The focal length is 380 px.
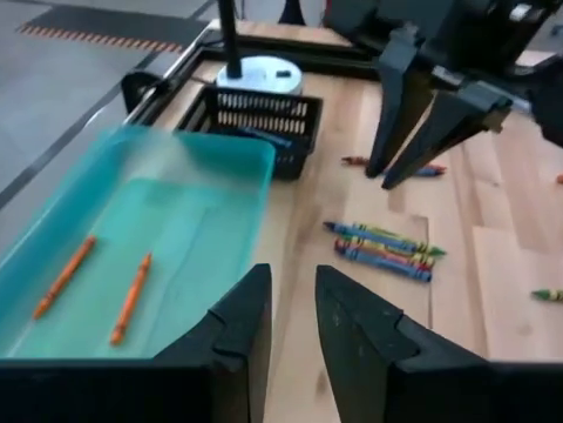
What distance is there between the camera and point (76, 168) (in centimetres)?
35.7

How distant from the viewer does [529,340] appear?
321 millimetres

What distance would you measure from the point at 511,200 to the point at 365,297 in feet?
1.391

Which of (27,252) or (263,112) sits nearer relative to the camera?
(27,252)

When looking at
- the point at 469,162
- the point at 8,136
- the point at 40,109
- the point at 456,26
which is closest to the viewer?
the point at 456,26

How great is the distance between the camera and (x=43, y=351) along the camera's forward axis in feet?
0.960

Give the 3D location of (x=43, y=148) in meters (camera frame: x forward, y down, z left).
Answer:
(1.791, -0.308, 1.166)

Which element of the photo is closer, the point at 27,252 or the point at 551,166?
the point at 27,252

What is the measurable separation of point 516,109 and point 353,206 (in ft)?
0.699

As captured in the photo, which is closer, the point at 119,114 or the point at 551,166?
the point at 551,166

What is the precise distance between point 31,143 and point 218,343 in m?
2.171

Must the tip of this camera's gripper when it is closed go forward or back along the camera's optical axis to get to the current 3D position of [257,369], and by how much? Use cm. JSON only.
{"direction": "back", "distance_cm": 4.9}

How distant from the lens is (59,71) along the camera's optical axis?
7.577 ft

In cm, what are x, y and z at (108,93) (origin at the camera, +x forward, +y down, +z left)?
(214.2, -68.2, 100.3)

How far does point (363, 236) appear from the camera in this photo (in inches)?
15.07

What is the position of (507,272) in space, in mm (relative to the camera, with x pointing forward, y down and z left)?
(367, 57, -212)

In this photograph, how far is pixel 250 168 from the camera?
0.408 m

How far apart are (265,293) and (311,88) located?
54.3cm

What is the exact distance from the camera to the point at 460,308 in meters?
0.339

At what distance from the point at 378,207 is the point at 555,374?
39.2 centimetres

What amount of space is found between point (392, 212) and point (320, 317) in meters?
0.339

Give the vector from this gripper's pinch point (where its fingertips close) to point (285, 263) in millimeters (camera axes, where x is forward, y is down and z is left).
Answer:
(254, 30, 1)

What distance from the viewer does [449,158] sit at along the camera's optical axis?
0.483 metres

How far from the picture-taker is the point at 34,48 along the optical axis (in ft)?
8.223

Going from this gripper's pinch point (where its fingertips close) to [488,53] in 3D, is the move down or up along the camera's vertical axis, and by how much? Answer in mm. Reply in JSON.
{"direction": "up", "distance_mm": 107}

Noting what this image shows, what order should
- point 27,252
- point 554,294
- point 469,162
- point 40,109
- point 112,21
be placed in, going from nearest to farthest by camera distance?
1. point 27,252
2. point 554,294
3. point 469,162
4. point 40,109
5. point 112,21

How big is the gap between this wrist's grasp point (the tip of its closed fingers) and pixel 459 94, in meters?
0.173
